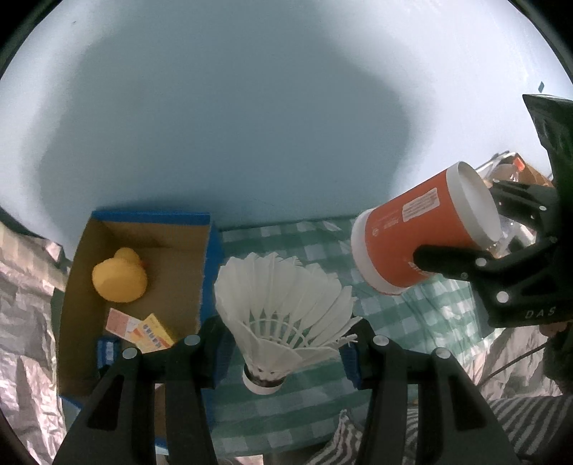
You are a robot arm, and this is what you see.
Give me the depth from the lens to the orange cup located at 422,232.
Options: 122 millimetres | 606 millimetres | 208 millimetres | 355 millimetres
122 millimetres

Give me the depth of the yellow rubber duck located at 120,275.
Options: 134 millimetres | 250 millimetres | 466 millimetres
250 millimetres

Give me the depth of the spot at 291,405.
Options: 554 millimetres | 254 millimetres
254 millimetres

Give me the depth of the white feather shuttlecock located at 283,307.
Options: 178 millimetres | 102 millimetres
102 millimetres

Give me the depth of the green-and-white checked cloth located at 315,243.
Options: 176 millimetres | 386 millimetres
386 millimetres

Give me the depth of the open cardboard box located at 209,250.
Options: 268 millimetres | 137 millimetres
268 millimetres

